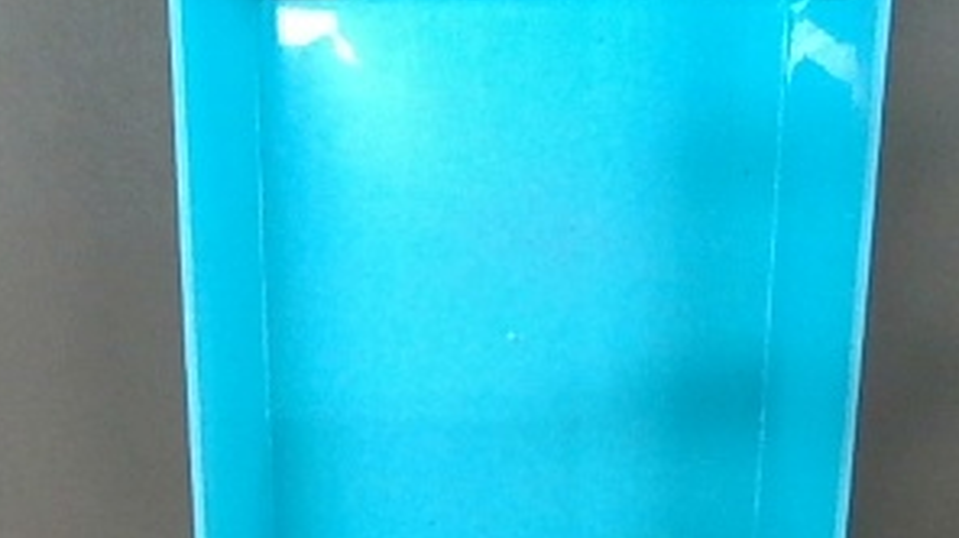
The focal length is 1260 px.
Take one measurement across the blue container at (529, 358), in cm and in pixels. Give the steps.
Actual size: about 24.3 cm
Edges: (186, 359), (863, 359)
Size in the image = 863 - 186 = 677 px
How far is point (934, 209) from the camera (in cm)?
53.7
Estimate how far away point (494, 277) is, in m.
0.54
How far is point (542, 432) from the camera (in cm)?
56.0
